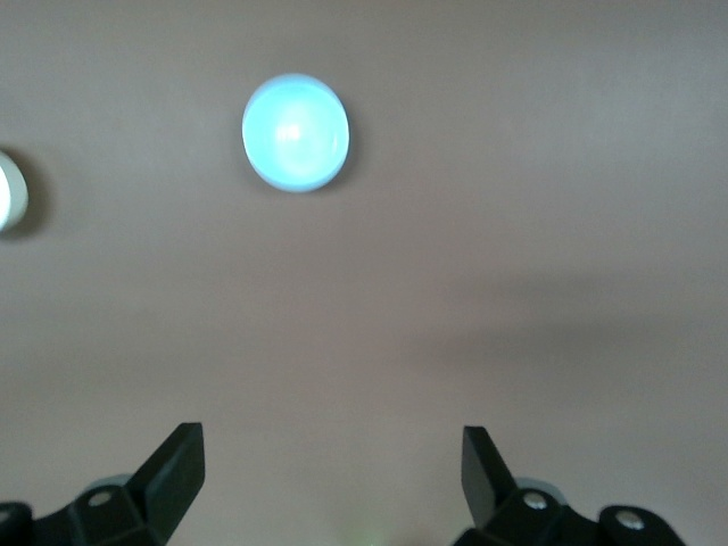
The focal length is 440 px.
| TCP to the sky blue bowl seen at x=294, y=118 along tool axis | 15.0 in. |
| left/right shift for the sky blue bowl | 2.8 in to the left. |
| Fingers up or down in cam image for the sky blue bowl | Up. |
